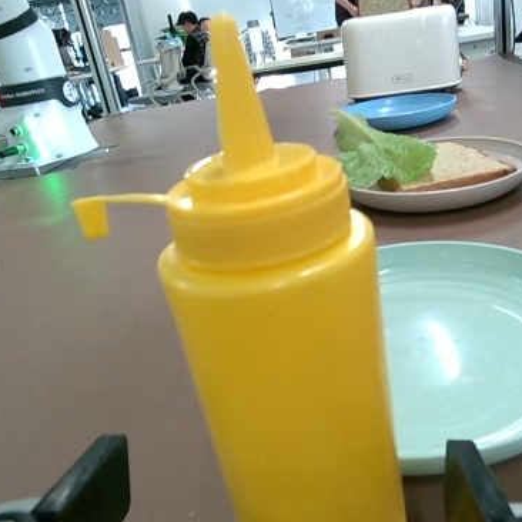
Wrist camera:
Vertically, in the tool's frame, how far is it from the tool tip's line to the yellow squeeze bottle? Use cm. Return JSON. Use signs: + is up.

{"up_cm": 6.4}

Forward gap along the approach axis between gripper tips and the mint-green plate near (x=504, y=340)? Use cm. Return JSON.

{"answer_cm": 12.7}

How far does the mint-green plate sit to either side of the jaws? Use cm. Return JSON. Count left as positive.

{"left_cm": -10.5}

